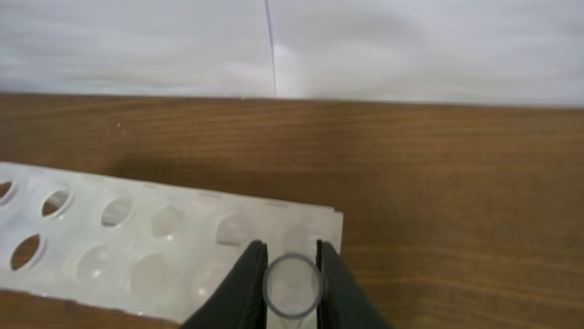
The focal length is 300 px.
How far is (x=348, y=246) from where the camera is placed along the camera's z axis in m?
0.215

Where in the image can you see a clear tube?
(292,291)

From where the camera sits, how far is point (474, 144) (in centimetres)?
25.4

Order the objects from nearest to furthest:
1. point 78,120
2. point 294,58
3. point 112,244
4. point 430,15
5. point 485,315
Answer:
point 112,244
point 485,315
point 430,15
point 294,58
point 78,120

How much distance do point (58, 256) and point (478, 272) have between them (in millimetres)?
244

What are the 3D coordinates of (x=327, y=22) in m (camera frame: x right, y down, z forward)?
(0.026, -0.108, 0.220)

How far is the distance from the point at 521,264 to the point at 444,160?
0.297ft

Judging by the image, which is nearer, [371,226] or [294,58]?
[371,226]

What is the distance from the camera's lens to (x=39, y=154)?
271 mm

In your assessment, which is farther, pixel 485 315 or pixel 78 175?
pixel 485 315

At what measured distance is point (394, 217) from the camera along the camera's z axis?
0.737ft

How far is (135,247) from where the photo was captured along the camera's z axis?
13.1cm

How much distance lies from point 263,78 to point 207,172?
0.098 metres

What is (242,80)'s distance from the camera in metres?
0.275

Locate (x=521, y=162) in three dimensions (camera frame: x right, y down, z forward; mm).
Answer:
(188, -5, 243)

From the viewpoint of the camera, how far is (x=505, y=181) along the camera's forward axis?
0.235 m

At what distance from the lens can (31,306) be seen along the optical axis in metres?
0.204

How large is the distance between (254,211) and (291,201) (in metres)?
0.101
